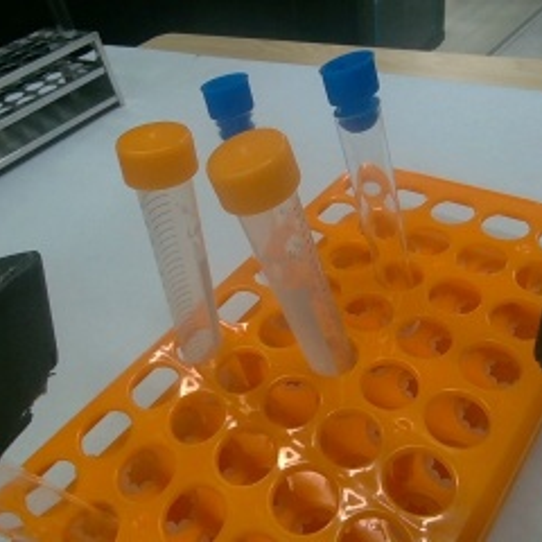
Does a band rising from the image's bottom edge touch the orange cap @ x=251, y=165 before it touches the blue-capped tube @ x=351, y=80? yes
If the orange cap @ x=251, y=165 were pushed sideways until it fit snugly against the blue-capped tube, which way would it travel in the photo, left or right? right
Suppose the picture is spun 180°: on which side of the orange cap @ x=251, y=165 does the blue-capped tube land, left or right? left
